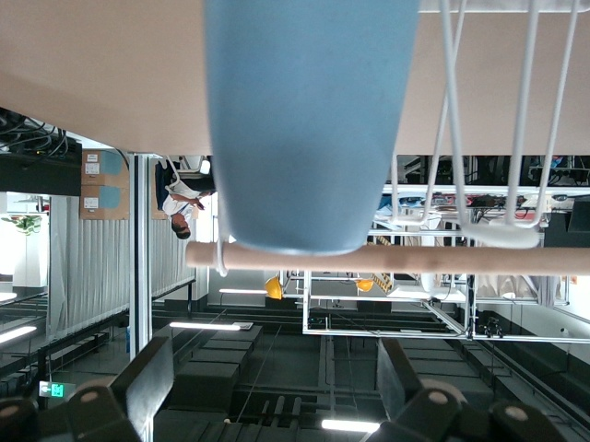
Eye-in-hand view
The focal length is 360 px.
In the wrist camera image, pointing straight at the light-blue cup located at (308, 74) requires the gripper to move up.
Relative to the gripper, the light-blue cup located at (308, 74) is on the right.
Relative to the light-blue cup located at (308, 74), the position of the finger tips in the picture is lower.
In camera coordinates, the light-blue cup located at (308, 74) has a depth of 0.113 metres.
